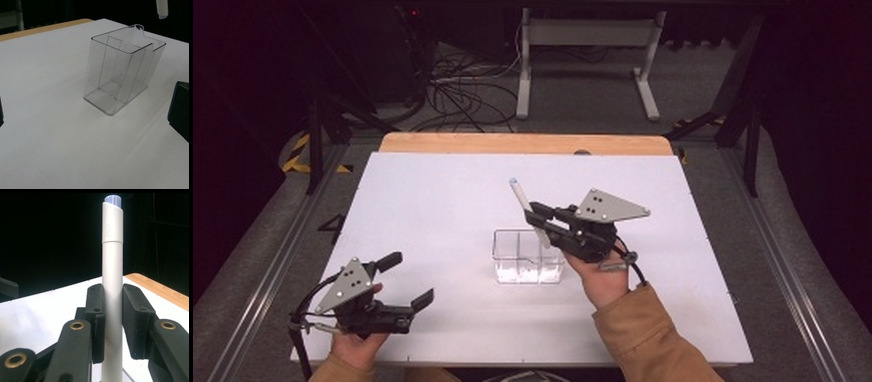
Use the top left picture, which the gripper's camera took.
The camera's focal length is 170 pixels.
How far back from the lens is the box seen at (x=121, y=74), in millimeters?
223 millimeters
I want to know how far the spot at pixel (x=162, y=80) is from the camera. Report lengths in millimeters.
373 millimeters
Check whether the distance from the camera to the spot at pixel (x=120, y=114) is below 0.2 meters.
no
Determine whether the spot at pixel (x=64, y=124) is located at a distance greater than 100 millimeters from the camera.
yes
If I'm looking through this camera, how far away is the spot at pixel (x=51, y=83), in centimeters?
31.0 centimeters
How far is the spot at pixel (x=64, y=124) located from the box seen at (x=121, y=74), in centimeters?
10.3 centimeters
